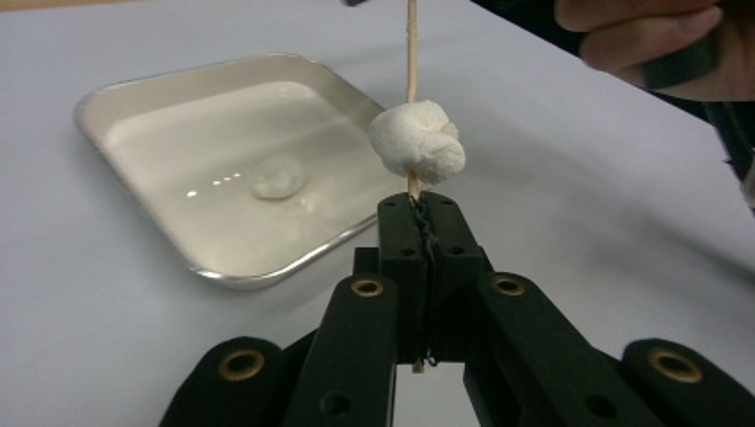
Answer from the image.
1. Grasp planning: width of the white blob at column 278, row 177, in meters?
0.028 m.
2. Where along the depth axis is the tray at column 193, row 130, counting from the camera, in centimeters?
22.1 cm.
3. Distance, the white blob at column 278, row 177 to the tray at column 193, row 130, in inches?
2.4 in.
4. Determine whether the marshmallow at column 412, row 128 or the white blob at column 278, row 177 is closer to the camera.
The marshmallow.
